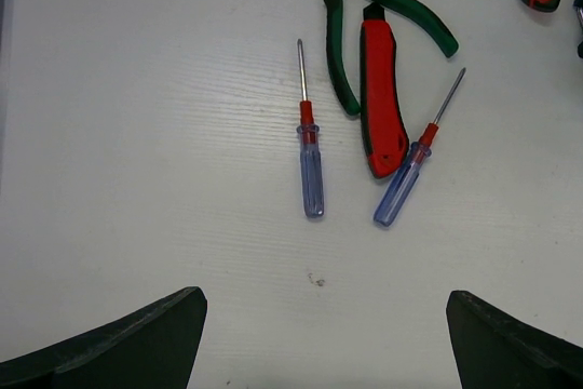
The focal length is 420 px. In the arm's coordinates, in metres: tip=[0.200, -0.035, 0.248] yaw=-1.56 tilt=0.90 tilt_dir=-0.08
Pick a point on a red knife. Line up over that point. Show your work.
Red knife: at (378, 92)
Spot straight below the gripper: (306, 270)
Error right in the picture ≈ 0.061 m
Error up in the picture ≈ 0.156 m
Picture right, in the arm's axes = (cos(yaw), sin(yaw)) = (cos(-1.56), sin(-1.56)) = (0.011, -1.000)
Picture up, in the arm's axes = (-sin(yaw), cos(yaw)) = (1.000, 0.011)
Move = error right × picture right + error up × picture up = 0.061 × (0.011, -1.000) + 0.156 × (1.000, 0.011) = (0.157, -0.059) m
Target = tip + move = (0.200, -0.035) + (0.157, -0.059) = (0.357, -0.094) m
Distance to move = √(0.157² + (-0.059)²) = 0.168 m
Lined up already (within 0.02 m)? 0.168 ≥ 0.02, so no
